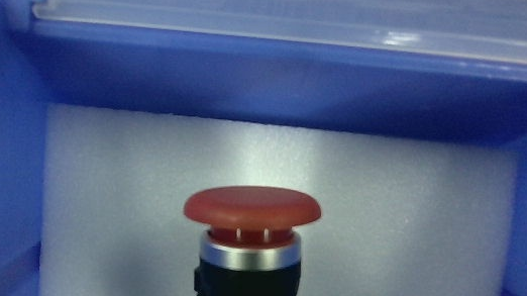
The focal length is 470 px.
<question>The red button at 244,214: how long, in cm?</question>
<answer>4 centimeters.</answer>
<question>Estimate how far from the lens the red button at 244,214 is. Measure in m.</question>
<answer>0.13 meters.</answer>
